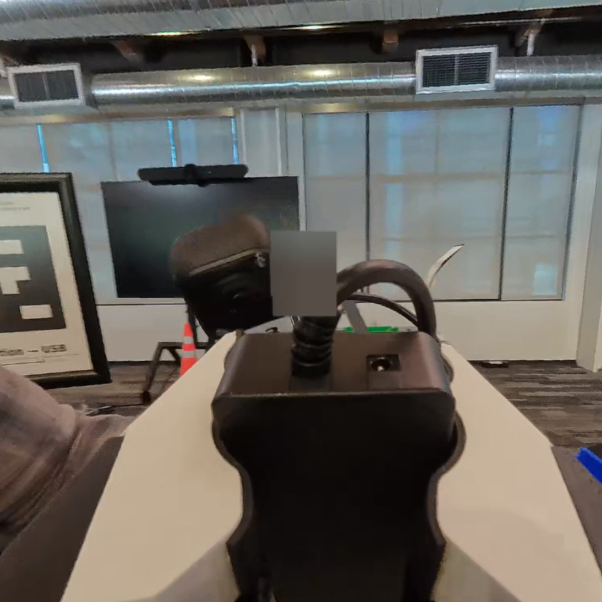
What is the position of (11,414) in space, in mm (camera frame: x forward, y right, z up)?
(387, -245, -103)

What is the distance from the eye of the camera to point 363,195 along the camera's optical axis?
5256 millimetres

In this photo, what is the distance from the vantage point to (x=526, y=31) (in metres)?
4.228

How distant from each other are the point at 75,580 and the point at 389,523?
6.1 cm

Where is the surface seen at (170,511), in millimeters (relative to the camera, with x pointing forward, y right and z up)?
(72, -22, -36)

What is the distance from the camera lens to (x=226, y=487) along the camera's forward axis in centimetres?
7.6

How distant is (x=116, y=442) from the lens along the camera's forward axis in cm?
8.9

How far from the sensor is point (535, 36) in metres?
4.350

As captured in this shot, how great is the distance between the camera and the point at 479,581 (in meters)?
0.057

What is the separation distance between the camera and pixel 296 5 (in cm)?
320.8

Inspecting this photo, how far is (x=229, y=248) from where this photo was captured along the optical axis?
185 mm

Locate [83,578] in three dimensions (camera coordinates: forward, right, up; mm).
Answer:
(61, -32, -41)

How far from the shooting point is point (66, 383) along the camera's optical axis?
726 mm
